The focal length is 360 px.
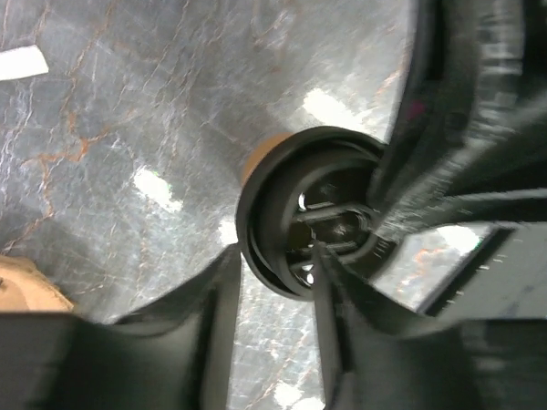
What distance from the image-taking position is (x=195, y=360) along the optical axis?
7.0 centimetres

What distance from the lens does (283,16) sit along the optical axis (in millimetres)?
227

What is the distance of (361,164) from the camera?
6.06 inches

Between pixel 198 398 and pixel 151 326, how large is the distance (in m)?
0.019

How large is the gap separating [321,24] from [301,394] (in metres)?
0.308

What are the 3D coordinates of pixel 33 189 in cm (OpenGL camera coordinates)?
(-15.2, 1.0, -22.7)

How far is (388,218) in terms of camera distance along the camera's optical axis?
0.131 meters

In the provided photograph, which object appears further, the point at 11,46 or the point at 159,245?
the point at 159,245

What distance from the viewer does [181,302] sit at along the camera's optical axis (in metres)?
0.085

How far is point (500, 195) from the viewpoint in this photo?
0.104 metres

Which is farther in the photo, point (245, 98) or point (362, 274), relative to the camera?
point (245, 98)

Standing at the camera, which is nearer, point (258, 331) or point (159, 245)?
point (159, 245)

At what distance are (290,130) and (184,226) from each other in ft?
0.330

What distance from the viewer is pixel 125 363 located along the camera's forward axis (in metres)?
0.046

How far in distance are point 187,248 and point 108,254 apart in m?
0.053

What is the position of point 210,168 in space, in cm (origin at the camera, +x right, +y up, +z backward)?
(-4.3, 2.5, -24.7)

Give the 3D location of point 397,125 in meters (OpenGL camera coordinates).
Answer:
(0.042, 0.027, -0.121)

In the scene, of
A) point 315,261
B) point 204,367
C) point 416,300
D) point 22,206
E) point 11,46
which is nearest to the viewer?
point 204,367

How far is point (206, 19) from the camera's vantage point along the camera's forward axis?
21.9 centimetres

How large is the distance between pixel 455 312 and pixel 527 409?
355 millimetres

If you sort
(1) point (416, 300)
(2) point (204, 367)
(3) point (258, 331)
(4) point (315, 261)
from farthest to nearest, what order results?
(1) point (416, 300) → (3) point (258, 331) → (4) point (315, 261) → (2) point (204, 367)

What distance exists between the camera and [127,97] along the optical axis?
8.75 inches

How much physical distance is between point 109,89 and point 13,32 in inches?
2.17
